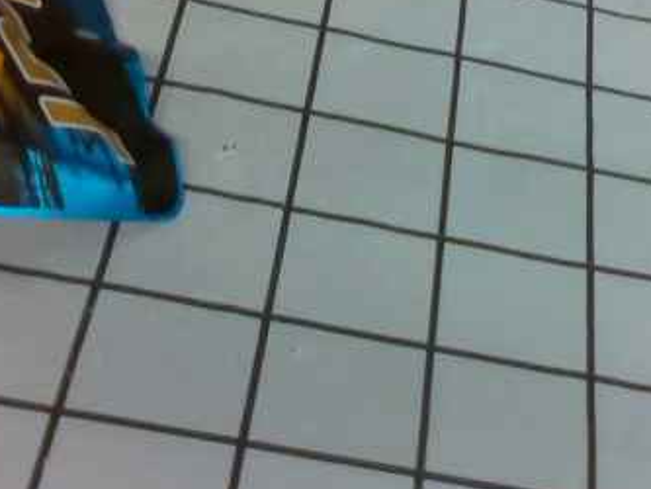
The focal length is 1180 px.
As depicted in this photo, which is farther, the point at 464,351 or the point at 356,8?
the point at 356,8

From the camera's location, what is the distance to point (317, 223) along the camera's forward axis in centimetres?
36.3

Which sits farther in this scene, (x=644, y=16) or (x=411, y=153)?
(x=644, y=16)

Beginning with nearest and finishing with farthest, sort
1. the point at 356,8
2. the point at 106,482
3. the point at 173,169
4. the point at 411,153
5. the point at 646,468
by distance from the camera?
the point at 106,482 < the point at 646,468 < the point at 173,169 < the point at 411,153 < the point at 356,8

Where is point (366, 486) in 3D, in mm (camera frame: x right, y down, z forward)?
(11, 64, 317)

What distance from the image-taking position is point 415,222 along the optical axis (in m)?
0.369

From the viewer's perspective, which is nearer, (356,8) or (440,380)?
(440,380)

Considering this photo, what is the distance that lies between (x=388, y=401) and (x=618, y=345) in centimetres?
7.6

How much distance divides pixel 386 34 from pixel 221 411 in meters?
0.158

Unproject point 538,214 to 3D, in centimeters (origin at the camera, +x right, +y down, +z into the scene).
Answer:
(6.9, -1.0, 37.8)

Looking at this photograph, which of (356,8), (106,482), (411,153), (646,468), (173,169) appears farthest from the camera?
(356,8)

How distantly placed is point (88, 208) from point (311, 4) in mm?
123

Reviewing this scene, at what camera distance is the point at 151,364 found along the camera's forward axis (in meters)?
0.328

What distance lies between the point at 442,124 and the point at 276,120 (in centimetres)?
5.6

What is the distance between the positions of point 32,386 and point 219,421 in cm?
5.0

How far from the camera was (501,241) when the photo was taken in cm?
37.0

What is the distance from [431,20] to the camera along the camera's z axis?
1.383 ft

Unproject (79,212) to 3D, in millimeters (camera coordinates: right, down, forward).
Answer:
(-69, -9, 339)

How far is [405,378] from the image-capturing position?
337 mm

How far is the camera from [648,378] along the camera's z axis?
0.349 m

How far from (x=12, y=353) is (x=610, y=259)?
0.182 m

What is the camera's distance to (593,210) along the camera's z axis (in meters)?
0.383

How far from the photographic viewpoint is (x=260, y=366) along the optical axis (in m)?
0.332
